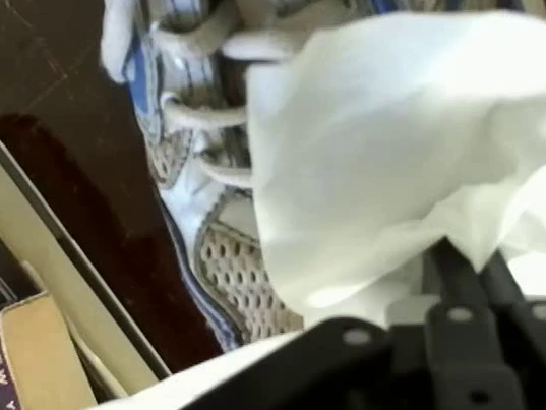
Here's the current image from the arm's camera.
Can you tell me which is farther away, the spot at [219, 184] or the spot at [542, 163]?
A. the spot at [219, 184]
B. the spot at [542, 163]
A. the spot at [219, 184]
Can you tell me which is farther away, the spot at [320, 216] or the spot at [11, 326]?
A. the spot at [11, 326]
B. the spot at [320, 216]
A. the spot at [11, 326]
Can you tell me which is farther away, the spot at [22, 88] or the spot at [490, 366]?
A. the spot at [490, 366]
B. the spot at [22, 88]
B. the spot at [22, 88]
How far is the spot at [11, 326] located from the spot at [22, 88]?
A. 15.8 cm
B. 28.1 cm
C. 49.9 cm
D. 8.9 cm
D. 8.9 cm
